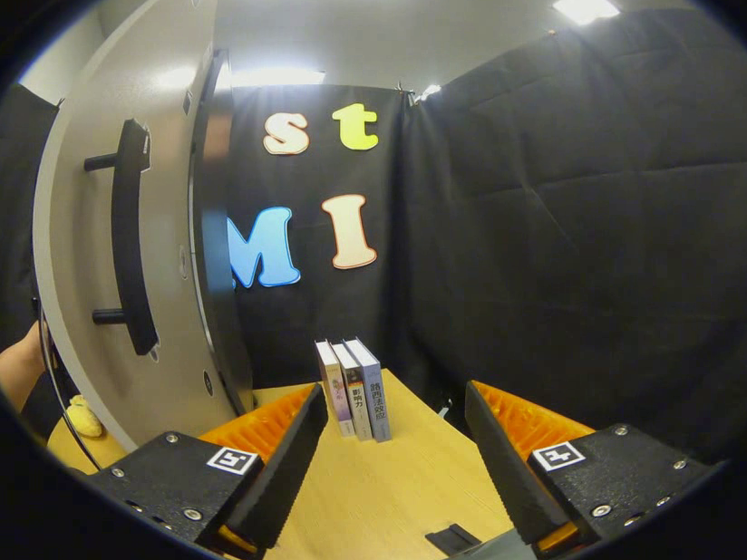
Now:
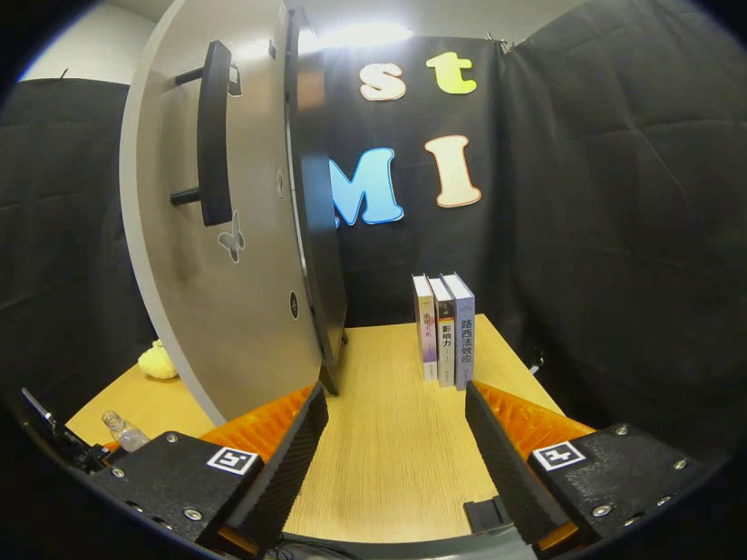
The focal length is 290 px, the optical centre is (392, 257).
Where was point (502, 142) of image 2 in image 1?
[398, 201]
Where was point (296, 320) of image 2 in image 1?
[213, 397]
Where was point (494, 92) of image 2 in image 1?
[395, 149]
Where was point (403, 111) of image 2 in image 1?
[304, 166]
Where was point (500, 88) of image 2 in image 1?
[401, 144]
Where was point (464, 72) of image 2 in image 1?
[368, 126]
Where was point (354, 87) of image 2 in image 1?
[258, 137]
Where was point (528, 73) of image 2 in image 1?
[431, 129]
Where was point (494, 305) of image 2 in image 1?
[396, 359]
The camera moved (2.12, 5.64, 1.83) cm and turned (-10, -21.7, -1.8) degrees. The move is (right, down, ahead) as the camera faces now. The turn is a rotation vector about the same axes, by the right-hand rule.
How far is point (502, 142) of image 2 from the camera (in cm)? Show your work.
In image 1: (398, 201)
Lens distortion: too large to triangulate
Estimated depth ~ 93.7 cm
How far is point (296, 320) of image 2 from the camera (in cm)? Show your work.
In image 1: (213, 397)
Lens distortion: too large to triangulate
Estimated depth ~ 40.1 cm
